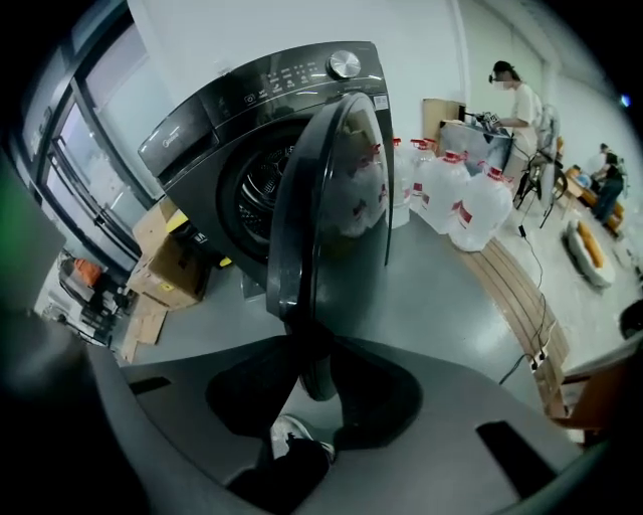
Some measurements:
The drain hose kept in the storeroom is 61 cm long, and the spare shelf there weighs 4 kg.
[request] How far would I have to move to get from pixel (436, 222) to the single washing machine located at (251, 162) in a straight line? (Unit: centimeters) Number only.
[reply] 100.2
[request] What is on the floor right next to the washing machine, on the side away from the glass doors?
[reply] Clear plastic jugs with red caps
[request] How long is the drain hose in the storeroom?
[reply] 61 cm
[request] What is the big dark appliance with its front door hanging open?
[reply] It is a front-loading washing machine.
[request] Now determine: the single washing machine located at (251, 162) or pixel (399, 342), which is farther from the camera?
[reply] pixel (399, 342)
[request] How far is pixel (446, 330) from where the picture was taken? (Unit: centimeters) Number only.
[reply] 49.3
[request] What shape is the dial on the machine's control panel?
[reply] The dial is round.
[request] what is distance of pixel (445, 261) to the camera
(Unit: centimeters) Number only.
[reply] 66.7
